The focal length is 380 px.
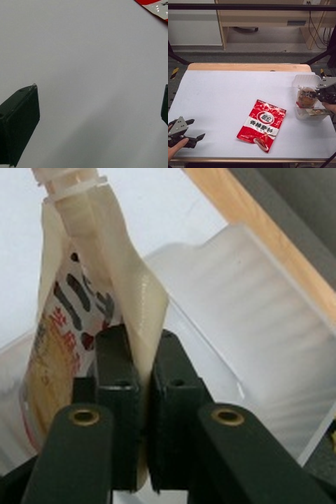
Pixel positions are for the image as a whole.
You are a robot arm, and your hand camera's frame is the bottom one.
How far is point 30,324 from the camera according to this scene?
0.25m

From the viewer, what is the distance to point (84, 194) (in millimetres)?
83

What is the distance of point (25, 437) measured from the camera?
0.727 feet

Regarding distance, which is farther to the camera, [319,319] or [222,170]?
[222,170]

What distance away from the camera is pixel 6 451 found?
212 mm

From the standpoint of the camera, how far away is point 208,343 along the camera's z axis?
0.32 metres

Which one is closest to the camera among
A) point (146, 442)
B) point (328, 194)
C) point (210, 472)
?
point (210, 472)

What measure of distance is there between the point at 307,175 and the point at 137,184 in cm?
154.7

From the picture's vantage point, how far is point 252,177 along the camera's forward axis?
59.40 inches

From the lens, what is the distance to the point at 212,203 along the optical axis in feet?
1.28

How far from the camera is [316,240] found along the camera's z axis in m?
1.54

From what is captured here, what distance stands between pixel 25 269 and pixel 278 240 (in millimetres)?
301

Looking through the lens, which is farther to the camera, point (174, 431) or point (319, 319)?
point (319, 319)

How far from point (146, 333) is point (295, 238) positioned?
1521mm

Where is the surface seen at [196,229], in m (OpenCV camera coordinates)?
(0.026, -0.101, 0.368)

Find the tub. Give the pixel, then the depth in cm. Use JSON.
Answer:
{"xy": [290, 359], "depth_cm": 29.3}

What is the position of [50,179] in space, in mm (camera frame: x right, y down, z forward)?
(-27, -36, 82)

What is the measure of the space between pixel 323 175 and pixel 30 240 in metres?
1.75
